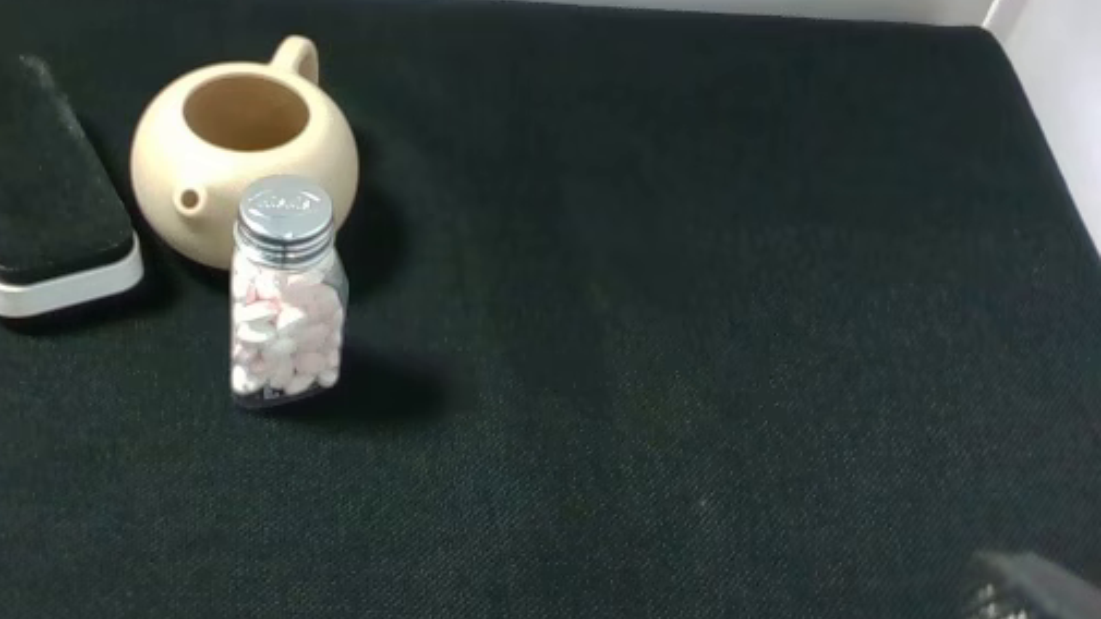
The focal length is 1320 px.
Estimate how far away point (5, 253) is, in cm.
47.8
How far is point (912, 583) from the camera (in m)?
0.46
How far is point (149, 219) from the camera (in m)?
0.51
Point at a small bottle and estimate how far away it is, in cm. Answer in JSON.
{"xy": [288, 286], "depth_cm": 43.6}
